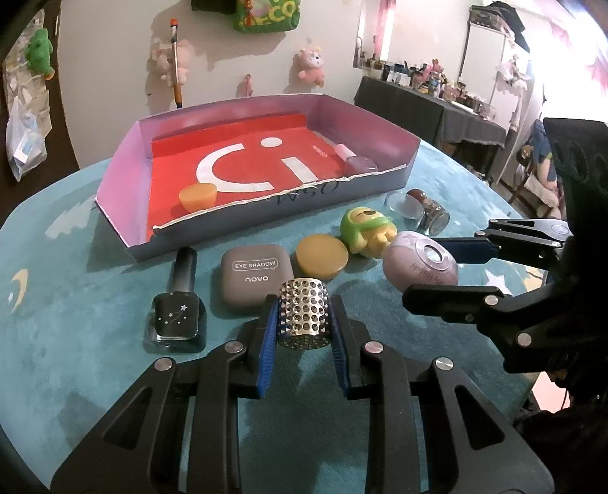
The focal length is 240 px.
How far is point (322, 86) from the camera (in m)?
1.152
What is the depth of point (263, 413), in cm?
10.2
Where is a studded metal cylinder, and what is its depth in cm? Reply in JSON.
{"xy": [303, 312], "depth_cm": 10.3}
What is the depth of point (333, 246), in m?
0.170
